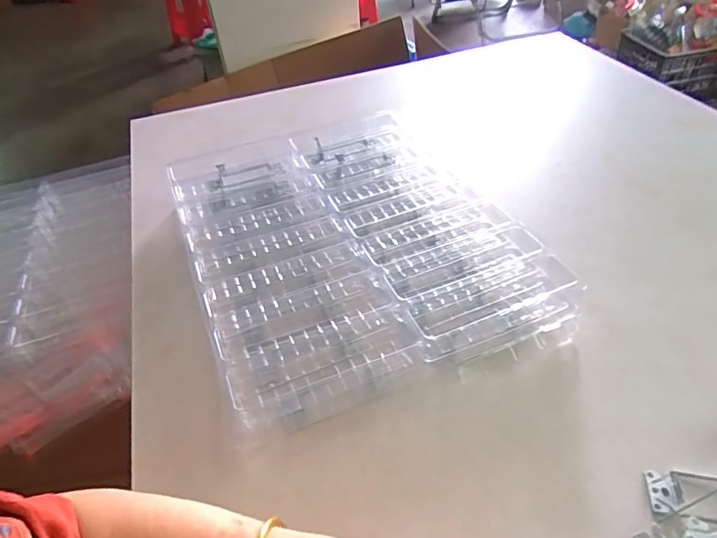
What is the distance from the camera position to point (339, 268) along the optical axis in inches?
21.51

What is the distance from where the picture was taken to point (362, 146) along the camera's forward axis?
713 millimetres

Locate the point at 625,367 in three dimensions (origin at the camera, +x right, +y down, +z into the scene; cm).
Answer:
(24.8, 9.1, 46.4)

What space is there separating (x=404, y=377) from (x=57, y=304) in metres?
0.523

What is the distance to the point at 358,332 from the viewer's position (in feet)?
1.541

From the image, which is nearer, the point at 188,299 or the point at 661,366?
the point at 661,366

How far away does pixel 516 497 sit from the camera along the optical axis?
38.7 cm

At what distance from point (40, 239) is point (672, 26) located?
223.1 centimetres

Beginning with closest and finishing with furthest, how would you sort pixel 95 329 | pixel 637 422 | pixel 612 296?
pixel 637 422 → pixel 612 296 → pixel 95 329

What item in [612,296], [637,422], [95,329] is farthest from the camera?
[95,329]

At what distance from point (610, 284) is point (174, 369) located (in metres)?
0.465

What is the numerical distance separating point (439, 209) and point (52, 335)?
511 millimetres

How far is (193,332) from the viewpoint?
20.90 inches

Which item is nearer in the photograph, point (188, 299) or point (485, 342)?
point (485, 342)

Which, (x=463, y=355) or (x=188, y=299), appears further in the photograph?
(x=188, y=299)

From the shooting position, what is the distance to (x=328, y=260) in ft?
1.782

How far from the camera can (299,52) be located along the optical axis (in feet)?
5.454

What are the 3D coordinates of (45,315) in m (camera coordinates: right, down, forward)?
(-0.416, 0.061, 0.667)

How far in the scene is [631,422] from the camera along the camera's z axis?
1.389 ft

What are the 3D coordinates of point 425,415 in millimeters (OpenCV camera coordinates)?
(59, 130, 444)

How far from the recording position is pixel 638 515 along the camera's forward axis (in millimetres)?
367

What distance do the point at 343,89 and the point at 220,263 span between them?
55.0 cm

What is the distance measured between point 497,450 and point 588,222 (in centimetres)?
31.5
